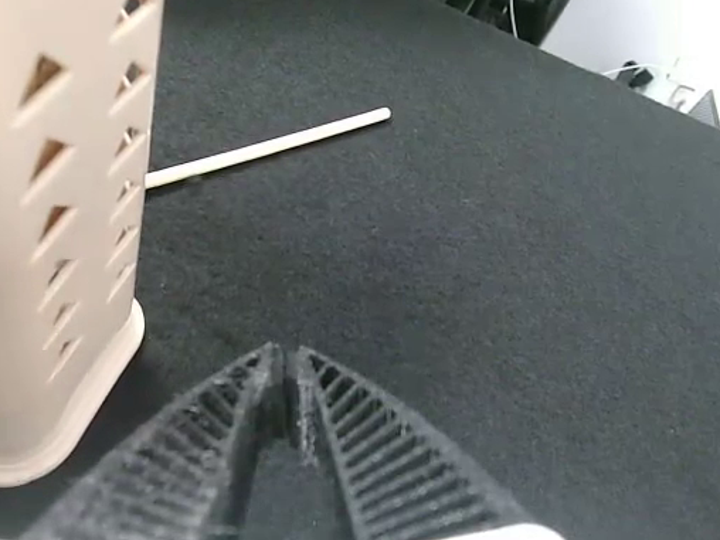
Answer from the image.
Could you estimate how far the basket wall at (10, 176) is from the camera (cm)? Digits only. 9.4
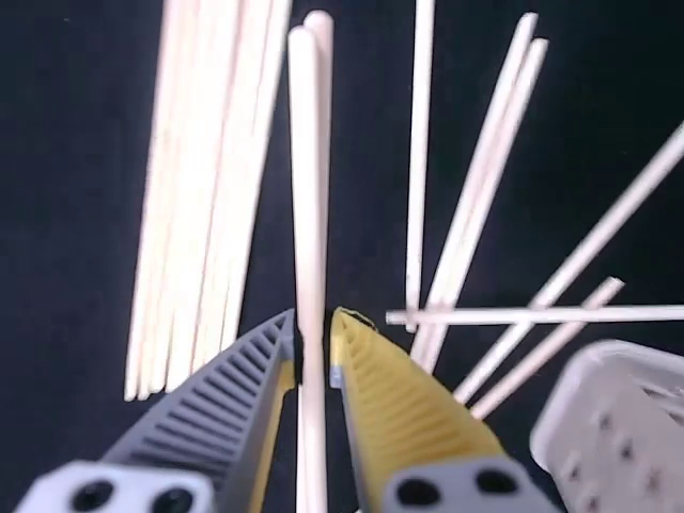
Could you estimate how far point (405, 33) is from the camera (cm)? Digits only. 16.5
